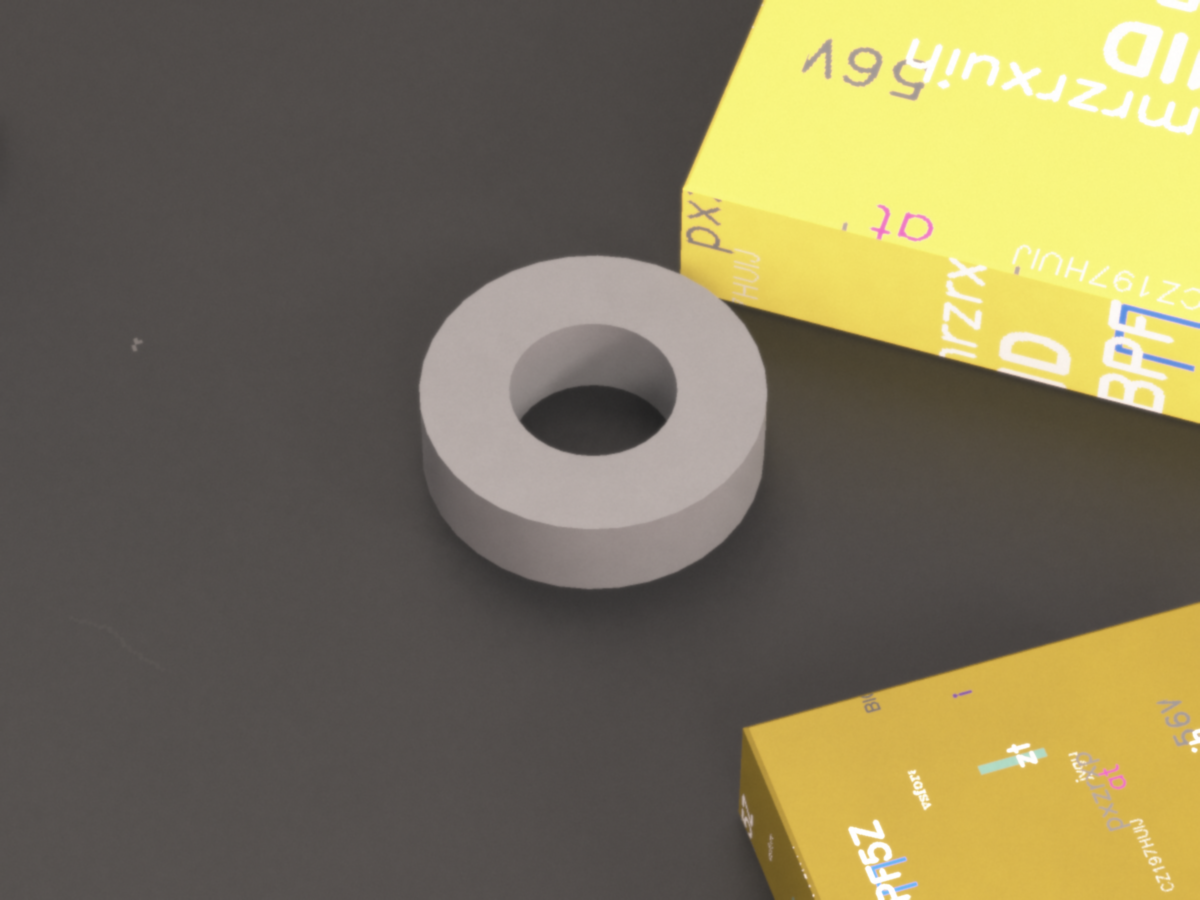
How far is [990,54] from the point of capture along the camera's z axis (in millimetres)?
864

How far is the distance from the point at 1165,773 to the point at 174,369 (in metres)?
0.217

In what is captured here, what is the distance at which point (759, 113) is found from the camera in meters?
0.855

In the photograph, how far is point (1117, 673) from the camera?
777 mm

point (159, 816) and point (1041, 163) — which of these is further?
point (1041, 163)

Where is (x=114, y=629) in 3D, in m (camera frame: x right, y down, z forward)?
(-0.091, 0.034, 0.818)

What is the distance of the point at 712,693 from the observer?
80.9 centimetres

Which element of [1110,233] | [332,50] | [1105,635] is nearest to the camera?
[1105,635]

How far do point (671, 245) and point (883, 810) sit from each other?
0.522ft

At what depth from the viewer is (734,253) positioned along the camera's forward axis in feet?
2.800

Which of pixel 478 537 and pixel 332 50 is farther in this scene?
pixel 332 50

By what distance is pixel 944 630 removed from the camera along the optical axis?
2.684 ft

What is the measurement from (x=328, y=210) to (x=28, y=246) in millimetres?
61

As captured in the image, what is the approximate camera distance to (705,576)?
2.708ft

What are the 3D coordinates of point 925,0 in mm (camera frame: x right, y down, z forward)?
(65, -90, 873)

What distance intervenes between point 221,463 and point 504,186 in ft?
0.291

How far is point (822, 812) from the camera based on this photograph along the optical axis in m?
0.759

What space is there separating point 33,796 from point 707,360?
0.499 ft

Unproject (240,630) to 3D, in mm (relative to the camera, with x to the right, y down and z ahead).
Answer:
(-67, 34, 818)

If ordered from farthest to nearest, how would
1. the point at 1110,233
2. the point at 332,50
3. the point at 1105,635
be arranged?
the point at 332,50, the point at 1110,233, the point at 1105,635

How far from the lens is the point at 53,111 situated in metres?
0.897

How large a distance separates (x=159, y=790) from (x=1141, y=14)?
0.252 metres

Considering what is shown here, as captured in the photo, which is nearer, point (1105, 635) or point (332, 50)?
point (1105, 635)
